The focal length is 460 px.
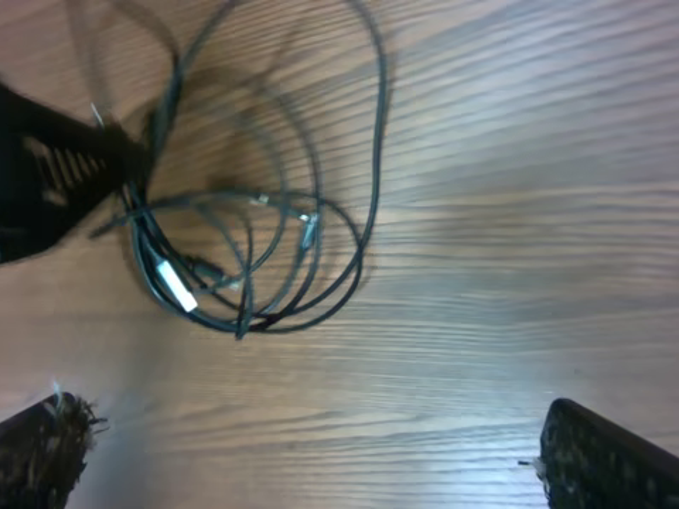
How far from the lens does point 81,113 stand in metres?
0.40

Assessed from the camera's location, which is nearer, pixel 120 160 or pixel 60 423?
pixel 60 423

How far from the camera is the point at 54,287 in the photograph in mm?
454

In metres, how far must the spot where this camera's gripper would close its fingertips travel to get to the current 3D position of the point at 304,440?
0.33

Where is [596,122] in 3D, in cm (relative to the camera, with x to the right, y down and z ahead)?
(15.7, -8.1, 28.6)

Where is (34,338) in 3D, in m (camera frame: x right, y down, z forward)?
(-0.328, 0.091, 0.478)

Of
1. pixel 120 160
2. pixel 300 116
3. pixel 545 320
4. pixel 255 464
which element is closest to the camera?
pixel 120 160

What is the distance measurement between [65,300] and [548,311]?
44.1 cm

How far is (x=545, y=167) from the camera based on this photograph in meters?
0.30

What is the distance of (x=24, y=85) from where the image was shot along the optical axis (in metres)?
0.42

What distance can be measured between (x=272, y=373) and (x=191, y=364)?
82 millimetres

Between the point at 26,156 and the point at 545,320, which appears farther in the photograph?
the point at 545,320

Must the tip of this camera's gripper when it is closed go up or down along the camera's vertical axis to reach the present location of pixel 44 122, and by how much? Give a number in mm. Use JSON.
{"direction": "up", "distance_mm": 88}

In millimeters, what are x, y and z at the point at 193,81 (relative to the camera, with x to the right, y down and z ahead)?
(-118, -140, 363)

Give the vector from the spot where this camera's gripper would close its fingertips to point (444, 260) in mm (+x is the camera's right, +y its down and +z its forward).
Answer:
(79, -30, 235)

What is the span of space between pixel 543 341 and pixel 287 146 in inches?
9.10

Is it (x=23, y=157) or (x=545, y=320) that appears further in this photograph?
(x=545, y=320)

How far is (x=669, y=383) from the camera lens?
0.30m

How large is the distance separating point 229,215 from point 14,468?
0.32 meters

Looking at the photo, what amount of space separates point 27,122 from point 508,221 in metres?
0.27

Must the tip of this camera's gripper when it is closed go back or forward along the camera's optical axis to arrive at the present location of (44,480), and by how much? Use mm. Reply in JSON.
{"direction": "back", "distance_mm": 18}

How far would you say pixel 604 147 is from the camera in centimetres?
28.7

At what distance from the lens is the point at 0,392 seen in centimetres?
51.3

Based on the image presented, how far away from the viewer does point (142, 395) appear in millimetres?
444

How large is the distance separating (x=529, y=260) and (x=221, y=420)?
0.30 m

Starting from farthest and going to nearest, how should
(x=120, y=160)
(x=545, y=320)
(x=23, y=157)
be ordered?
(x=545, y=320) → (x=120, y=160) → (x=23, y=157)

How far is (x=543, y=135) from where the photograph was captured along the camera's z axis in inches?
11.63
